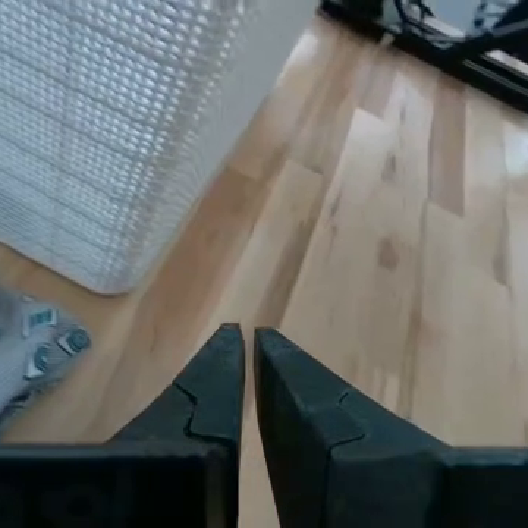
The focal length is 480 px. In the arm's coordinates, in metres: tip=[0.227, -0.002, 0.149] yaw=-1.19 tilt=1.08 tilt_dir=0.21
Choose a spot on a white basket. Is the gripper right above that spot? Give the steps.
White basket: at (52, 112)
Spot straight below the gripper: (134, 514)
Offset right in the picture ≈ -0.068 m
Offset up in the picture ≈ 0.116 m
Picture right, in the arm's axes = (cos(yaw), sin(yaw)) = (cos(-1.19), sin(-1.19)) = (0.372, -0.928)
Picture up, in the arm's axes = (-sin(yaw), cos(yaw)) = (0.928, 0.372)
Move = offset right × picture right + offset up × picture up = -0.068 × (0.372, -0.928) + 0.116 × (0.928, 0.372) = (0.082, 0.106) m
Target = tip + move = (0.227, -0.002) + (0.082, 0.106) = (0.309, 0.104) m
Length of the move = √(0.082² + 0.106²) = 0.134 m
Lined up (within 0.02 m)? 0.134 ≥ 0.02, so no
